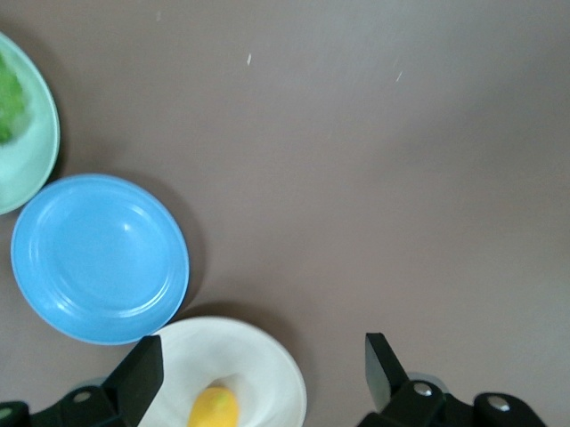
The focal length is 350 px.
For alignment with the lemon at (214, 411), would you move the gripper left or right? Left, no doubt.
My hand camera: how far up or down to the lemon at (214, 411) from my aim? About 18.6 cm down.
How much does the wrist need to advance for the fingertips to be even with the lemon at (214, 411)? About 20.1 cm, forward only.
